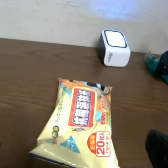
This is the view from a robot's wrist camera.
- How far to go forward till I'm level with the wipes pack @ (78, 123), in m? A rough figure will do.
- 0.12 m
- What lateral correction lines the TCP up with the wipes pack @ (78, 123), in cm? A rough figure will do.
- 1 cm to the right
